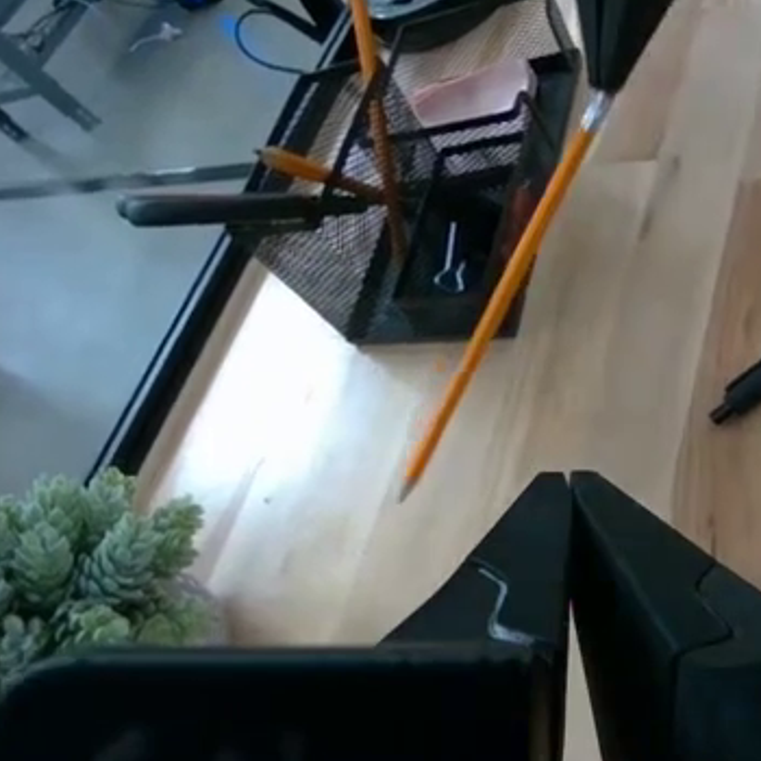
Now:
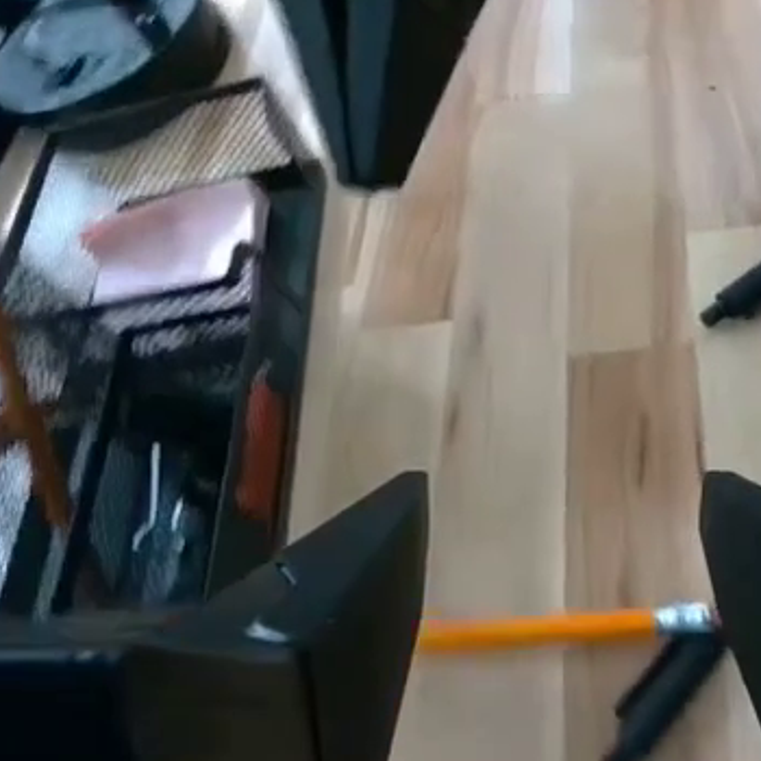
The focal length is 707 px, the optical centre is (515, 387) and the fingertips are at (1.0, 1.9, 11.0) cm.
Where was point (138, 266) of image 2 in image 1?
[449, 115]
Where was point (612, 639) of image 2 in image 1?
[734, 356]
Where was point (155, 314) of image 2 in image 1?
[463, 137]
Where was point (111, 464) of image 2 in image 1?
[430, 228]
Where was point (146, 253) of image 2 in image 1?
[454, 109]
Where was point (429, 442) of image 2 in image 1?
[629, 238]
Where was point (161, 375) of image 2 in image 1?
[461, 185]
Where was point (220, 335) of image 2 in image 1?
[499, 163]
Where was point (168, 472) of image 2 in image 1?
[459, 242]
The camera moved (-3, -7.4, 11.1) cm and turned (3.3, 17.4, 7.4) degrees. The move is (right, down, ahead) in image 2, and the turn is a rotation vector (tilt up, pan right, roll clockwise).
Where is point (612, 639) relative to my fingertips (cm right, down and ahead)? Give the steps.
In image 1: (734, 356)
Lens distortion: small
With the camera's turn undone = (734, 356) rotated by (-3.3, -17.4, -7.4) degrees = (510, 384)
Disparity in y = 384 - 639 = -255 px
Pixels from centre = 384 - 387 = -3 px
Depth = (focal length · move down - pixels from centre · move ahead) / disparity = (707 · (-7.4) - (-3) · 11.1) / (-255) = (-5231.8 - (-33.3)) / (-255) = -5198.5 / (-255) = 20.4 cm
Right of the camera = (x - centre x) · depth / focal length = (612 - 515) · 20.4 / 707 = 2.8 cm
Down from the camera = (y - centre y) · depth / focal length = (639 - 387) · 20.4 / 707 = 7.3 cm
Offset = (right, down, depth) - fingertips = (2.8, 7.3, 20.4) - (1.0, 1.9, 11.0) = (1.8, 5.4, 9.4) cm
Would closing now pinch that exact spot? no
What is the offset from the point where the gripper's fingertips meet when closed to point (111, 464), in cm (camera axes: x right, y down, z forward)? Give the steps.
In image 1: (430, 228)
Lens distortion: small
With the camera's turn undone = (430, 228) rotated by (-3.3, -17.4, -7.4) degrees = (180, 286)
Disparity in y = 286 - 464 = -178 px
Pixels from centre = 286 - 387 = -101 px
Depth = (focal length · move down - pixels from centre · move ahead) / disparity = (707 · (-7.4) - (-101) · 11.1) / (-178) = (-5231.8 - (-1121.1)) / (-178) = -4110.7 / (-178) = 23.1 cm
Right of the camera = (x - centre x) · depth / focal length = (111 - 515) · 23.1 / 707 = -13.2 cm
Down from the camera = (y - centre y) · depth / focal length = (464 - 387) · 23.1 / 707 = 2.5 cm
Offset = (right, down, depth) - fingertips = (-13.2, 2.5, 23.1) - (1.0, 1.9, 11.0) = (-14.2, 0.6, 12.1) cm
Would closing now pinch that exact spot? no
